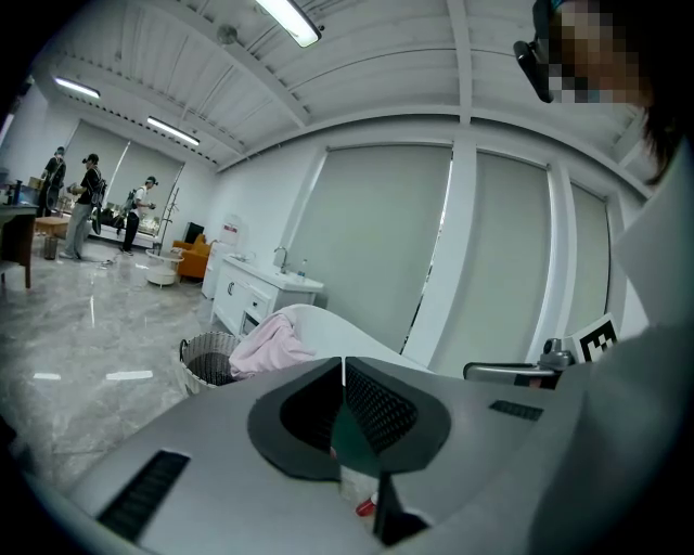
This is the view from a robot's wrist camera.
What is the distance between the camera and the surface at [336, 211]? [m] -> 1.69 m.
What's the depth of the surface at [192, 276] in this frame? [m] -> 2.37 m.
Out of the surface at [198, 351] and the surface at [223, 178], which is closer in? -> The surface at [198, 351].
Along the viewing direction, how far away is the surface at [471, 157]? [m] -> 1.00 m.
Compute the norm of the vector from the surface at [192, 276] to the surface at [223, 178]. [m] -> 2.77 m.
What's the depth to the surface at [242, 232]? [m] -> 2.26 m.
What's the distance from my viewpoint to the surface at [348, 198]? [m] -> 1.65 m.
